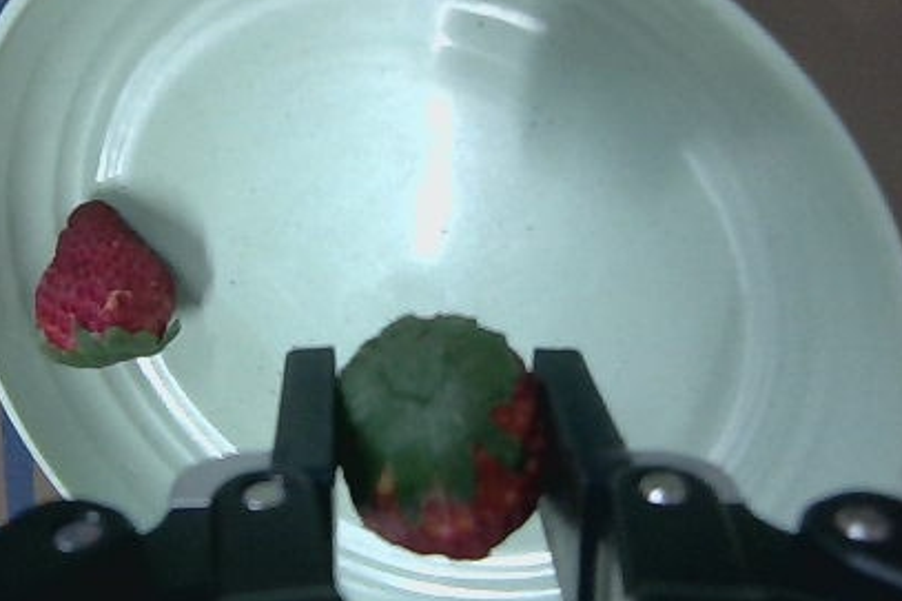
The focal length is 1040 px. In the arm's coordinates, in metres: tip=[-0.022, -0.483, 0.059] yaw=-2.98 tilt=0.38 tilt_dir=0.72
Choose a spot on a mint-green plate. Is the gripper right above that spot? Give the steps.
Mint-green plate: at (679, 182)
Spot straight below the gripper: (438, 409)
Error right in the image ≈ 0.030 m
Error up in the image ≈ 0.018 m
Image right, in the arm's axes = (cos(yaw), sin(yaw)) = (cos(-2.98), sin(-2.98)) = (-0.987, -0.161)
Image up, in the arm's axes = (-sin(yaw), cos(yaw)) = (0.161, -0.987)
Move = error right × image right + error up × image up = 0.030 × (-0.987, -0.161) + 0.018 × (0.161, -0.987) = (-0.027, -0.023) m
Target = tip + move = (-0.022, -0.483) + (-0.027, -0.023) = (-0.049, -0.506) m
Length of the move = √((-0.027)² + (-0.023)²) = 0.035 m
Lined up (within 0.02 m)? 0.035 ≥ 0.02, so no
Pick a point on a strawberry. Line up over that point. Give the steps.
Strawberry: at (439, 431)
Spot straight below the gripper: (438, 409)
Error right in the image ≈ 0.008 m
Error up in the image ≈ 0.016 m (as if seen from straight overhead; perspective puts the point's pixel below the landing spot)
Image right, in the arm's axes = (cos(yaw), sin(yaw)) = (cos(-2.98), sin(-2.98)) = (-0.987, -0.161)
Image up, in the arm's axes = (-sin(yaw), cos(yaw)) = (0.161, -0.987)
Move = error right × image right + error up × image up = 0.008 × (-0.987, -0.161) + 0.016 × (0.161, -0.987) = (-0.005, -0.017) m
Target = tip + move = (-0.022, -0.483) + (-0.005, -0.017) = (-0.027, -0.500) m
Length of the move = √((-0.005)² + (-0.017)²) = 0.018 m
Already lined up (within 0.02 m)? 0.018 < 0.02, so yes
